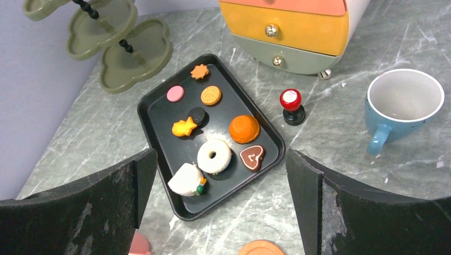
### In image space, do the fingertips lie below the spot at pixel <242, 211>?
No.

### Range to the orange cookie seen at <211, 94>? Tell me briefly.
It's roughly 52.8 cm from the lens.

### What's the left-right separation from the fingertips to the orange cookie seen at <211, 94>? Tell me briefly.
Approximately 3.6 cm to the left.

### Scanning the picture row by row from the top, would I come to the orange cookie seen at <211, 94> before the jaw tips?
Yes.

